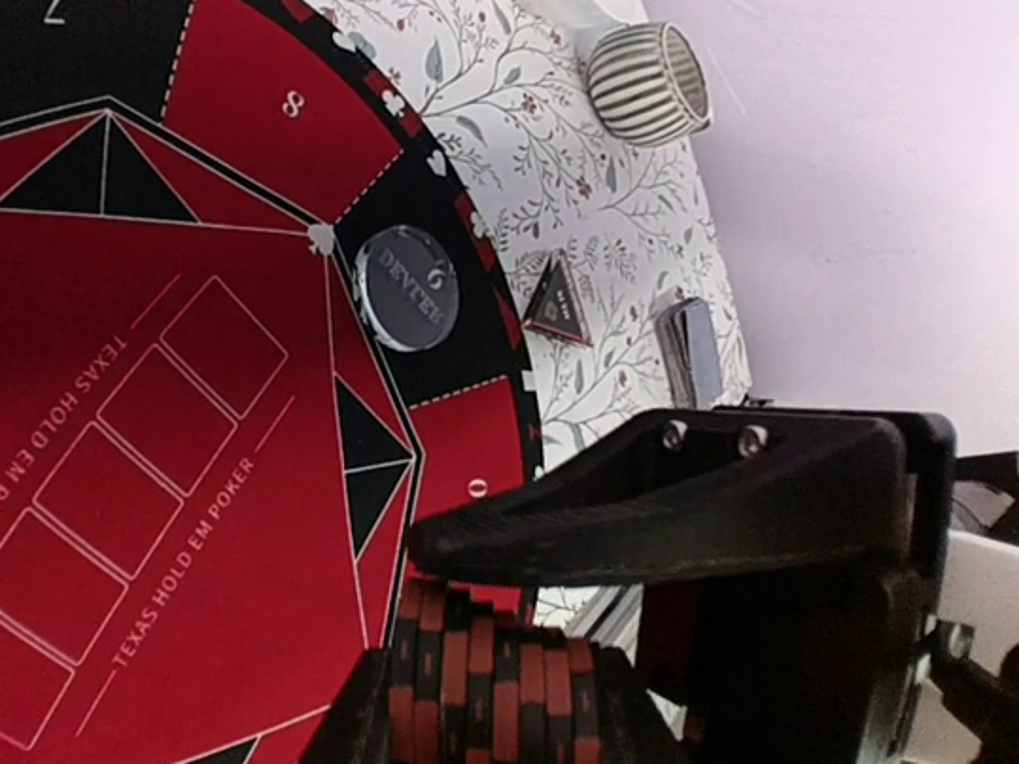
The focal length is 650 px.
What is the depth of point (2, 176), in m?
0.170
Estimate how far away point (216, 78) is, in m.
0.240
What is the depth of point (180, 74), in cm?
22.6
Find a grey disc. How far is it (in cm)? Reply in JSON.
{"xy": [409, 292], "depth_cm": 30.1}
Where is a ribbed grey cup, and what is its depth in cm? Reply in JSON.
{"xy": [649, 93], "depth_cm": 44.5}
